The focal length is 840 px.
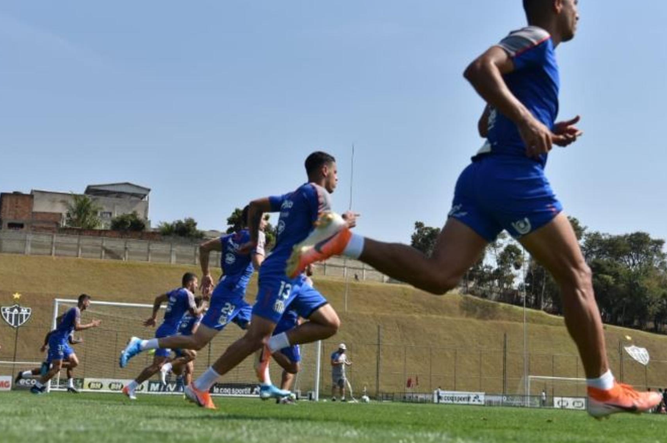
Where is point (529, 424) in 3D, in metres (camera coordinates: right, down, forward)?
(1.66, 1.72, 7.14)

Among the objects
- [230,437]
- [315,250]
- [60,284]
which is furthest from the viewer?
[60,284]

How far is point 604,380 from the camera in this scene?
4975 millimetres

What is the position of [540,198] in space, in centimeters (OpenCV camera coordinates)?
(116, -13, 474)

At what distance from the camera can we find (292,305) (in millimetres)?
8456

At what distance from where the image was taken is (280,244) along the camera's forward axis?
7.62 metres

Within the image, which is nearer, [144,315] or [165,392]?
[165,392]

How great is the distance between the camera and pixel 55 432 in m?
3.97

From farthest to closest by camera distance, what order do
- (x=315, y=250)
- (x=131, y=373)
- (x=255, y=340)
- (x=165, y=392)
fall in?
(x=131, y=373)
(x=165, y=392)
(x=255, y=340)
(x=315, y=250)

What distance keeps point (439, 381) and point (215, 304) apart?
51470mm

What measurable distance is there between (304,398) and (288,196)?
18.4m

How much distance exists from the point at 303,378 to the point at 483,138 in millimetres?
44772

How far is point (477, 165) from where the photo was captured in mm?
4962

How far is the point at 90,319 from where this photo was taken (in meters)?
41.1

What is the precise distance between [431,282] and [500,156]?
2.73 feet

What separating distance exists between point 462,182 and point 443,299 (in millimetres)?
69745

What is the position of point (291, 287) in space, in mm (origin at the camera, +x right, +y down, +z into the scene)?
(-378, 589, 7568)

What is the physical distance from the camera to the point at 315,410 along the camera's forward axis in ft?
29.3

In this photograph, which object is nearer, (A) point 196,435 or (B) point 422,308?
(A) point 196,435

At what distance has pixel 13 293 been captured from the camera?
56648mm

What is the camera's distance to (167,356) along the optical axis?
14321 millimetres

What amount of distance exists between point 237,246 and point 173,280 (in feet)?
186

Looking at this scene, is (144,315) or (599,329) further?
(144,315)
